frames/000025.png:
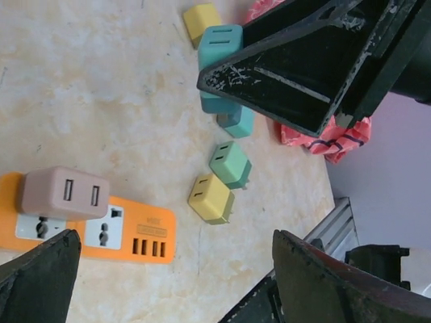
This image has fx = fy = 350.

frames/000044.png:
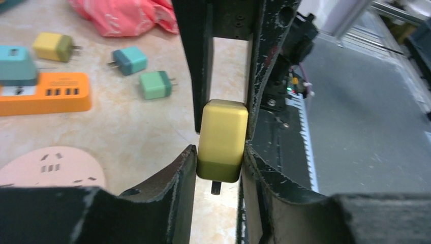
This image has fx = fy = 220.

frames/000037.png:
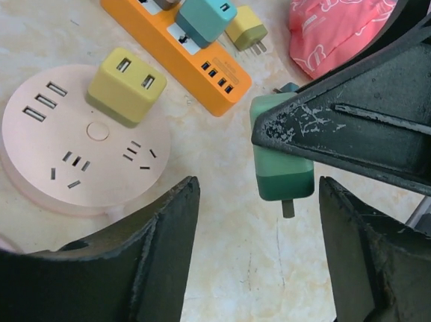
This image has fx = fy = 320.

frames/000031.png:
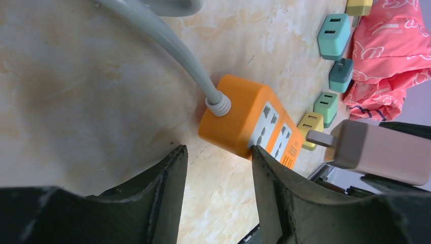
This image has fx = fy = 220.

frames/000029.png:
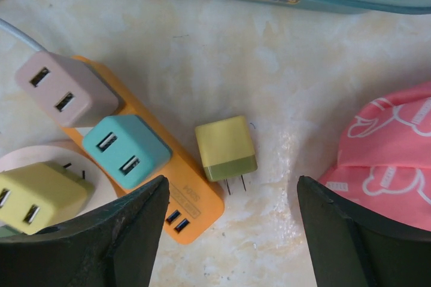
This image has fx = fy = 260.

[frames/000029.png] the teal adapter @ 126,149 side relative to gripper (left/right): left
